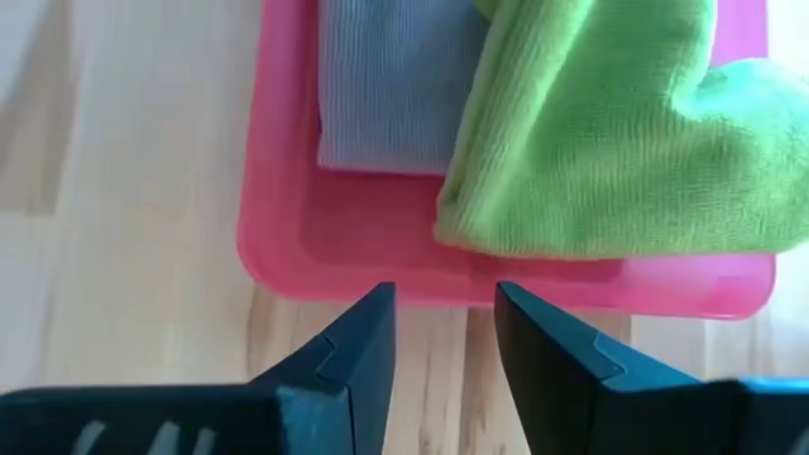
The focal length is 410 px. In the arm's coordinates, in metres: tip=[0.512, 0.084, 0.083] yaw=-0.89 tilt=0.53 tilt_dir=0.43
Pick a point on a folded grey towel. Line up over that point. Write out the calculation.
Folded grey towel: pixel (386, 89)
Where the gripper would land: (406, 295)
Offset right in the image ≈ -0.012 m
Offset up in the image ≈ 0.091 m
Image right, in the arm's axes = (cos(yaw), sin(yaw)) = (cos(-0.89), sin(-0.89)) = (0.629, -0.777)
Image up, in the arm's axes = (-sin(yaw), cos(yaw)) = (0.777, 0.629)
Move = offset right · image right + offset up · image up = -0.012 · (0.629, -0.777) + 0.091 · (0.777, 0.629) = (0.063, 0.067) m
New position = tip + move = (0.512, 0.084) + (0.063, 0.067) = (0.575, 0.151) m
Length of the move = √(0.063² + 0.067²) = 0.092 m
Lined up before the move (within 0.02 m)? 0.092 ≥ 0.02, so no
